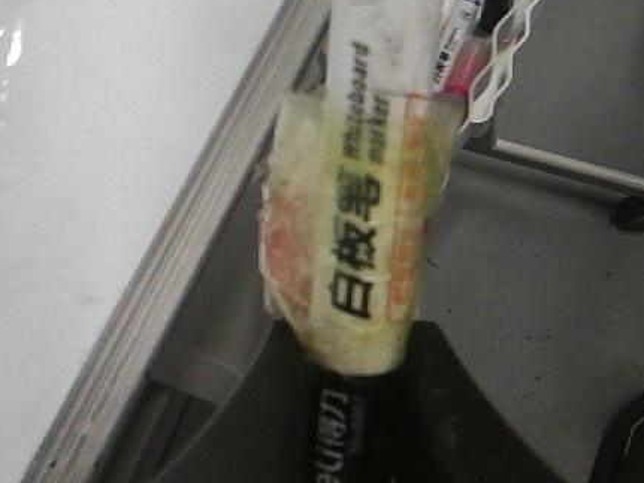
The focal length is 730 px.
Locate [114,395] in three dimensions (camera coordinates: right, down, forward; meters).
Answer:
(-0.064, 0.047, 0.239)

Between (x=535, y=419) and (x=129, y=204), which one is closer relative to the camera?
(x=129, y=204)

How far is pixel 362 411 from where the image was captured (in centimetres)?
10.0

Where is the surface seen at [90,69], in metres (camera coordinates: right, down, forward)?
(-0.070, -0.052, 0.224)

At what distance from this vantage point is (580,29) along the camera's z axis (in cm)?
123.3

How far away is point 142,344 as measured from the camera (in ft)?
0.794

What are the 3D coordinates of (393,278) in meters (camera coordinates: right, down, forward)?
(0.009, 0.005, 0.094)

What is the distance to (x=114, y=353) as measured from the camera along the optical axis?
0.239 m

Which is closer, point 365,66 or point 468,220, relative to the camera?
point 365,66

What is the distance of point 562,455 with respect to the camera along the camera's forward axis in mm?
1026

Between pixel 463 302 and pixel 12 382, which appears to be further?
pixel 463 302

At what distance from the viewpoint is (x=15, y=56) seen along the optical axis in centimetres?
21.2

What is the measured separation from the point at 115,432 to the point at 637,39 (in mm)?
1208

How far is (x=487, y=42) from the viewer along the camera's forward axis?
434mm

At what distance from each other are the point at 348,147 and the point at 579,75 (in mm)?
1224

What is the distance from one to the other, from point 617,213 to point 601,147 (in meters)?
0.117

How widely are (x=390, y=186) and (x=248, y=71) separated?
0.177 metres

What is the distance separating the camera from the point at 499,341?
1.090 meters

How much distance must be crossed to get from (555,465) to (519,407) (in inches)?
3.36

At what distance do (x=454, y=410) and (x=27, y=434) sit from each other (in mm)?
177

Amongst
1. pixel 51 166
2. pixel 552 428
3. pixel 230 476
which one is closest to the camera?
pixel 230 476

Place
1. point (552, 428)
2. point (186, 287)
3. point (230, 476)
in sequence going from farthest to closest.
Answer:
point (552, 428)
point (186, 287)
point (230, 476)

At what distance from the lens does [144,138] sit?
23.6cm
